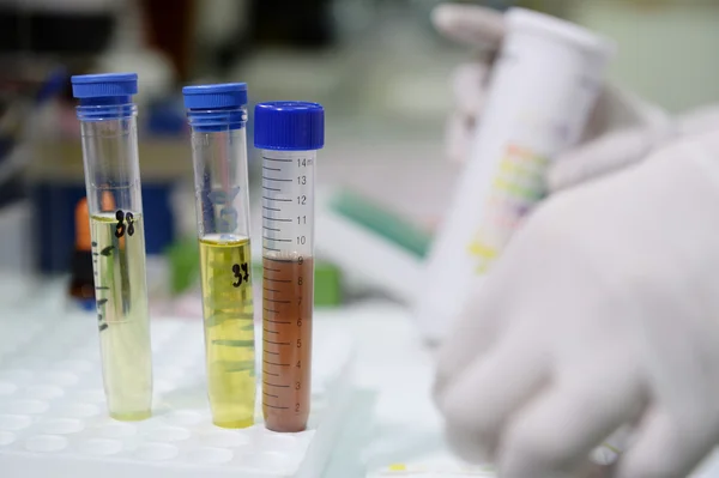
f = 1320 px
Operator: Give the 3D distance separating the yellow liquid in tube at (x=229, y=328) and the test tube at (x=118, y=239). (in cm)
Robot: 4.5
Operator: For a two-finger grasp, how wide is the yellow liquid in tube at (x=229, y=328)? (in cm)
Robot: 1.5
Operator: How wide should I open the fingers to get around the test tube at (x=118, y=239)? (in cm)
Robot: 1.6
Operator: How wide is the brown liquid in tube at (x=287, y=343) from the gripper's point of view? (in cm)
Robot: 1.5
